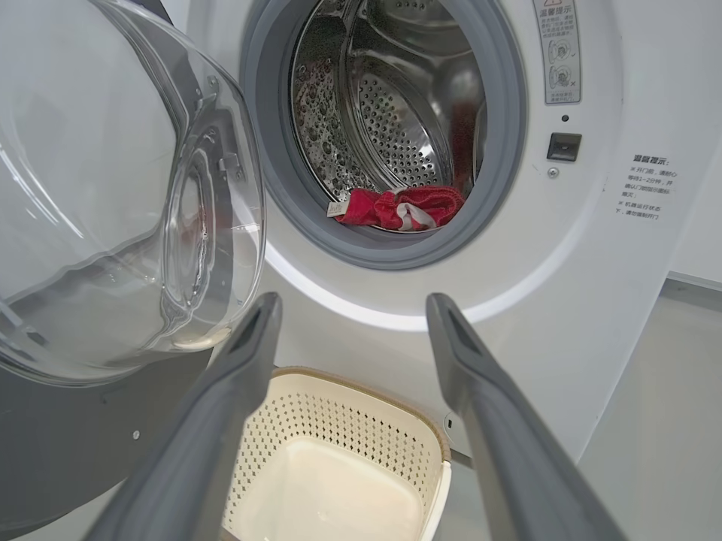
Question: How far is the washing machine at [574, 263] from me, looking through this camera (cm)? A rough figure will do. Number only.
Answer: 31

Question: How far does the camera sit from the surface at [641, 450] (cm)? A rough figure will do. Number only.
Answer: 56

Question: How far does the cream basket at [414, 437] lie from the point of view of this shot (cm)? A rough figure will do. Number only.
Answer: 47

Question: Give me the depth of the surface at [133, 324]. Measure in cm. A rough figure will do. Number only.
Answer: 22

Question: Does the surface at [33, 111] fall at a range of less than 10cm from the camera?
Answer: No

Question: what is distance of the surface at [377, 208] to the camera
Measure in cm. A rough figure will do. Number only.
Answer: 49

